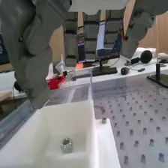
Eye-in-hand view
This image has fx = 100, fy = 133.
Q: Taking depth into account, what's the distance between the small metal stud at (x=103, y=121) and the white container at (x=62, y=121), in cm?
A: 8.6 centimeters
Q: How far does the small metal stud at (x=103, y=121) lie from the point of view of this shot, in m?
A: 0.219 meters
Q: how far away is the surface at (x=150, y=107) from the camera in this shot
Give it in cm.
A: 25.2 centimeters
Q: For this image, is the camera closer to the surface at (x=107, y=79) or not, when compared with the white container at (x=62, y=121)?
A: No
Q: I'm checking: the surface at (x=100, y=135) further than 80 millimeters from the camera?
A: Yes
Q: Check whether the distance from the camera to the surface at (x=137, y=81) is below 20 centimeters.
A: No
